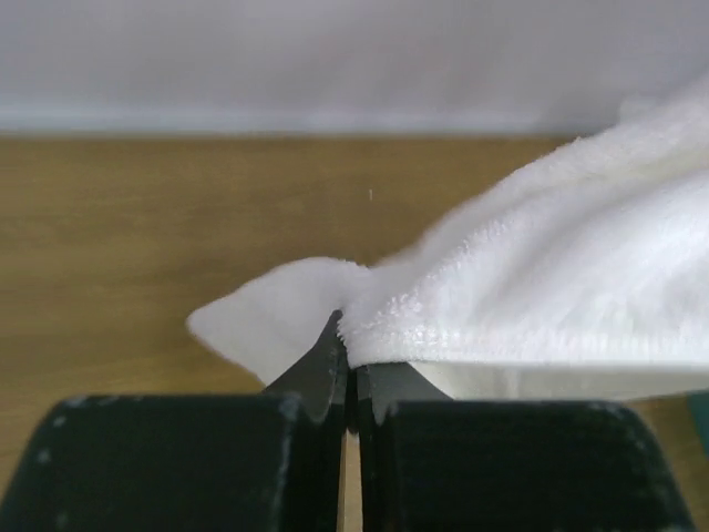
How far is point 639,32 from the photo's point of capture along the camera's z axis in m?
0.56

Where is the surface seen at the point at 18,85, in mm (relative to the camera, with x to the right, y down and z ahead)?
(-358, -184, 457)

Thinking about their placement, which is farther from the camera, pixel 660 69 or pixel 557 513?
pixel 660 69

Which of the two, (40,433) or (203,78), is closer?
(40,433)

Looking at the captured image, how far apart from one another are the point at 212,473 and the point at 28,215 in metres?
0.54

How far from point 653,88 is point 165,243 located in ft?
2.44

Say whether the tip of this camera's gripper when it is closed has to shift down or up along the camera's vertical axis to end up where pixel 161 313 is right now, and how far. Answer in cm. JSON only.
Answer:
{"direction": "down", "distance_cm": 3.5}

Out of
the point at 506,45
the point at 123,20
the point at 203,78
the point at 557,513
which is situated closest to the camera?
the point at 557,513

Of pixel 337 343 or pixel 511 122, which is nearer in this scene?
pixel 337 343

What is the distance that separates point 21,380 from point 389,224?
413 mm

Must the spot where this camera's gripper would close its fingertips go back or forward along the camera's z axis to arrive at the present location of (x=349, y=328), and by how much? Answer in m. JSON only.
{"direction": "back", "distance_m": 0.029}

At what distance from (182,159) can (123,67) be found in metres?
0.11

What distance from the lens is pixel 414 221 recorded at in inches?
22.09

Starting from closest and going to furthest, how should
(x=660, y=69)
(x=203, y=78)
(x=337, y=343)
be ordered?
1. (x=337, y=343)
2. (x=203, y=78)
3. (x=660, y=69)

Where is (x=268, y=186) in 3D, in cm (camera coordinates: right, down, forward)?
(-10.8, -9.2, 53.2)

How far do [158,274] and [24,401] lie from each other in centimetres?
16.1

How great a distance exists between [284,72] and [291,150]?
0.309ft

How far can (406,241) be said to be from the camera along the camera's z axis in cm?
54.6

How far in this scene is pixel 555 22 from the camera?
0.52 meters

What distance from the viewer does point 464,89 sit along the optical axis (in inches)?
23.24

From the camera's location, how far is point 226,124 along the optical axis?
551mm

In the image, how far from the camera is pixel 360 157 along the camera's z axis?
0.58 m

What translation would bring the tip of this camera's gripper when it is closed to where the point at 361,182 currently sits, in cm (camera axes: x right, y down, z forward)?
(0.8, -12.1, 41.8)

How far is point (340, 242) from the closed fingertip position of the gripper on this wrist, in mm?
377

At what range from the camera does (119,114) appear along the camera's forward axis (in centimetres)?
51.2

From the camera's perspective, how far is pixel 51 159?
0.48 metres

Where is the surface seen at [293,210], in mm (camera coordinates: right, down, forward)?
(-77, -63, 526)
